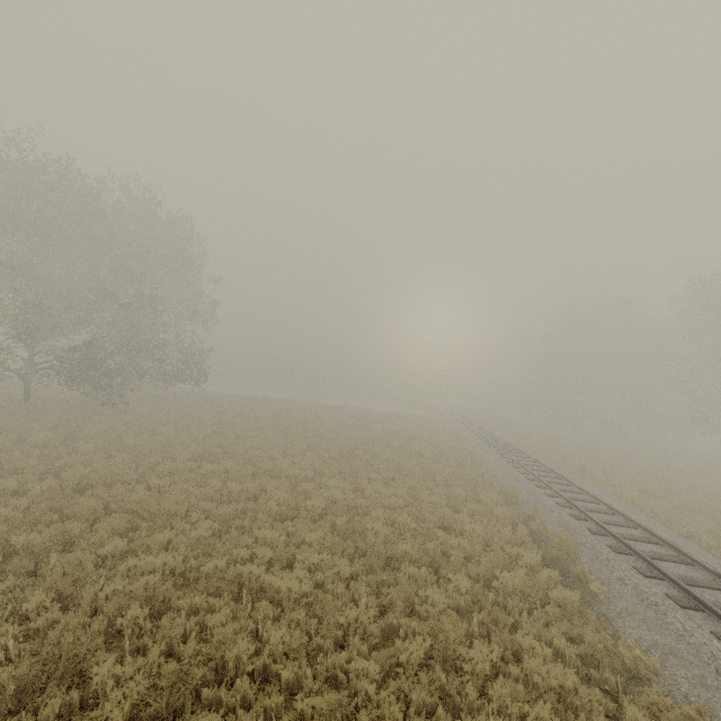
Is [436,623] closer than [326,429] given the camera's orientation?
Yes

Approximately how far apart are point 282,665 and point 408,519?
6.13 metres

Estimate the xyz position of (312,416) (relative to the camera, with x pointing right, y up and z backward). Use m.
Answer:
(-4.41, -5.14, -33.22)

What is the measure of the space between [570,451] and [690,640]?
2669cm

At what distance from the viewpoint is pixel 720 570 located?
382 inches

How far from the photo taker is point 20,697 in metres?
4.64

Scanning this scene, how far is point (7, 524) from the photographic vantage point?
8.36 meters

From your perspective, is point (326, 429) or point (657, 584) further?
point (326, 429)

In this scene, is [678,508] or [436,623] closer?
[436,623]

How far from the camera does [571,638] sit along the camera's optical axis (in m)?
7.06

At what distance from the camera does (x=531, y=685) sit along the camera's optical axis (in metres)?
5.24

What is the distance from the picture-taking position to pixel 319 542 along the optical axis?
892 cm

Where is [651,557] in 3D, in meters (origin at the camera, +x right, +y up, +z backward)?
(8.03, -5.42, -9.94)

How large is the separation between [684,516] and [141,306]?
30.6 meters

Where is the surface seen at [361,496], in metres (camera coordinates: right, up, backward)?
(0.02, -5.13, -13.63)

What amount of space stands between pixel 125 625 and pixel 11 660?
146cm

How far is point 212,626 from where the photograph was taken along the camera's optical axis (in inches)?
241

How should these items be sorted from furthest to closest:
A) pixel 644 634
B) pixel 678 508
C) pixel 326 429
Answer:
1. pixel 326 429
2. pixel 678 508
3. pixel 644 634

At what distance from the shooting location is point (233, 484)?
12016 millimetres

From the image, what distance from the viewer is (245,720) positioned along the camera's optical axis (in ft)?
14.5

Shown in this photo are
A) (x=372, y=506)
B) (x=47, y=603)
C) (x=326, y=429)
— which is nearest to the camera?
(x=47, y=603)
